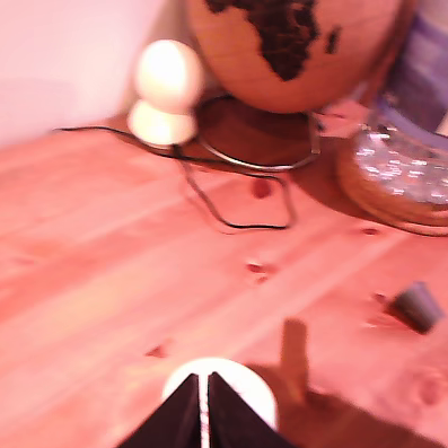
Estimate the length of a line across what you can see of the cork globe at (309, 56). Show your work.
True size ~ 18.0 cm
Opposite edges: (204, 56), (377, 56)
Apparent size = 377 - 204 = 173 px
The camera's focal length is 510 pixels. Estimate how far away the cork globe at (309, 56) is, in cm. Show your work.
Depth = focal length * true size / apparent size = 510 * 18.0 / 173 = 53.1 cm
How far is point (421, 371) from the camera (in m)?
0.457
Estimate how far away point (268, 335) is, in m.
0.456
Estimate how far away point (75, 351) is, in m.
0.411
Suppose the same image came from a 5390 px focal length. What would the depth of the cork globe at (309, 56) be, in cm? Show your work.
Depth = focal length * true size / apparent size = 5390 * 18.0 / 173 = 560.8 cm
